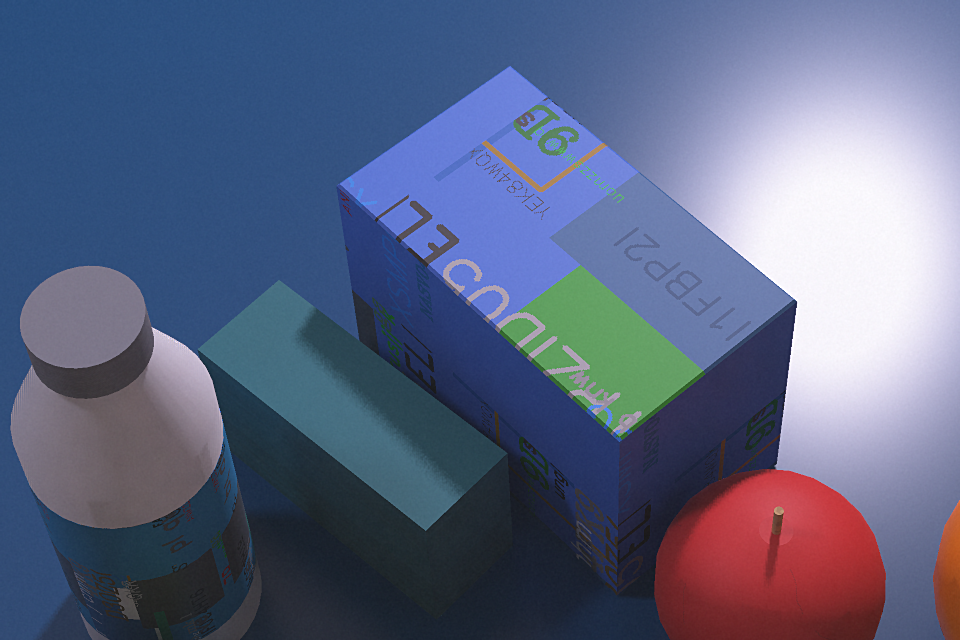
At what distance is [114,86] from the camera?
2.485 ft

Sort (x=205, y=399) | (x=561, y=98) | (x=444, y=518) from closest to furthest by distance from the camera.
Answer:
(x=205, y=399) < (x=444, y=518) < (x=561, y=98)

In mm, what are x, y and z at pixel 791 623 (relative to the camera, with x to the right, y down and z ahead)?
(80, 78, 575)

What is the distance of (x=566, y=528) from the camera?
0.636 metres

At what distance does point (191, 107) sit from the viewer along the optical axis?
2.462ft

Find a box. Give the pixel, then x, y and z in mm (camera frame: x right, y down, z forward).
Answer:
(568, 318), at (23, 0, 591)

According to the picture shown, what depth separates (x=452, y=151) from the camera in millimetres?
626

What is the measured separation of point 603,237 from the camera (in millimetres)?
606

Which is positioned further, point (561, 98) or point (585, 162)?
point (561, 98)

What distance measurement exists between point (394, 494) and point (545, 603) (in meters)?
0.065

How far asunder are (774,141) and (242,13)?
7.48 inches

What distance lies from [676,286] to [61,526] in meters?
0.173

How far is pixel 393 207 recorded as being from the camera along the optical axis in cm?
61.5

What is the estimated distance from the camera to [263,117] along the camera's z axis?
0.747 meters

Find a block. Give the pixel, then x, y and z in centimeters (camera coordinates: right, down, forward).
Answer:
(361,448), at (-3.2, 3.5, 61.0)

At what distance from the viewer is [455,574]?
627mm

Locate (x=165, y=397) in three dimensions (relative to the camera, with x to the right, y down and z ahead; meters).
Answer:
(-0.077, 0.019, 0.548)

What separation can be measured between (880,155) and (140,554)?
28.9 cm

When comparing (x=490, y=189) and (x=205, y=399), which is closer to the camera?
(x=205, y=399)
